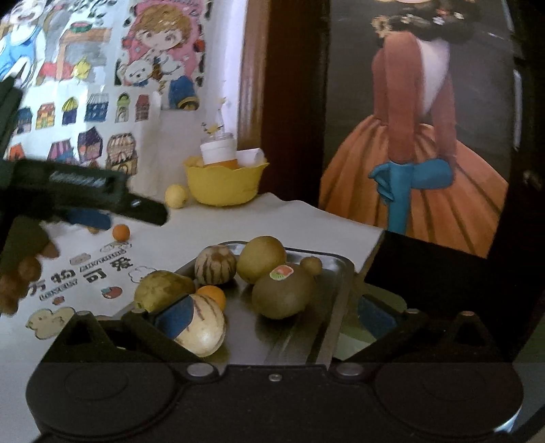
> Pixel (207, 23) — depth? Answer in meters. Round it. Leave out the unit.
0.50
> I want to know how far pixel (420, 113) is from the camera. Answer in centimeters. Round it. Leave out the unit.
57
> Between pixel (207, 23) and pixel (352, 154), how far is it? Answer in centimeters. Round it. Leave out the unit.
59
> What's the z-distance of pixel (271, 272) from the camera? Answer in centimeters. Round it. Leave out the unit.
24
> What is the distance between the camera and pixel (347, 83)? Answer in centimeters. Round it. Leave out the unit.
66
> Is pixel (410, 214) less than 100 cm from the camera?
Yes.
